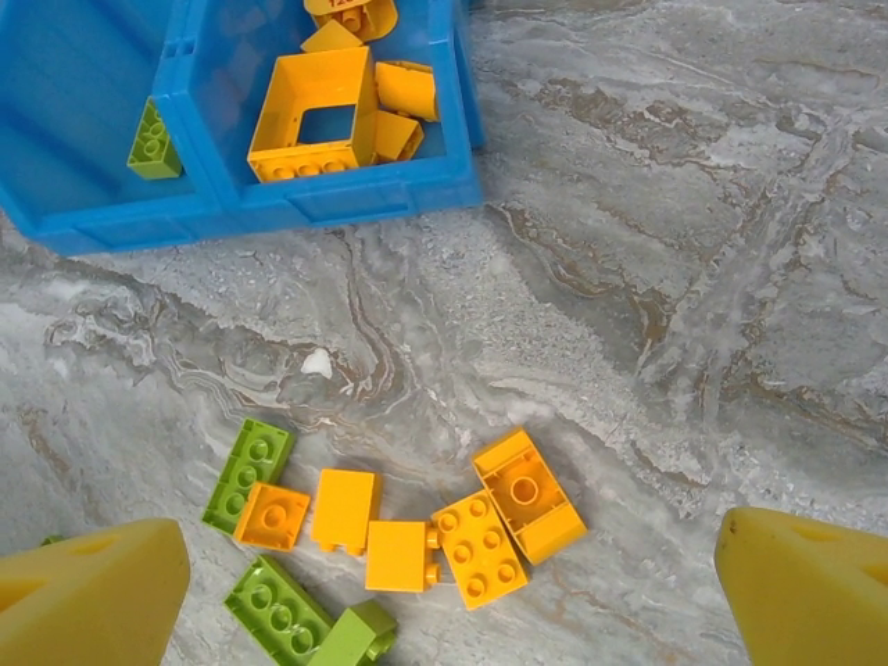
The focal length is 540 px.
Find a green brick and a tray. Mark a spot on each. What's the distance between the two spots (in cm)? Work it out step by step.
Green brick: at (247, 472), depth ≈ 31.6 cm
Tray: at (318, 201), depth ≈ 32.0 cm
Offset across the image ≈ 16.4 cm
Depth offset = 32.0 − 31.6 = 0.4 cm
Total distance = √(offset across the image² + depth offset²) = √(16.4² + 0.4²) = 16.4 cm
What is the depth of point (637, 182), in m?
0.33
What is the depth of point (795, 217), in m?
0.30
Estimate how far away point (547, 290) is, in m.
0.32
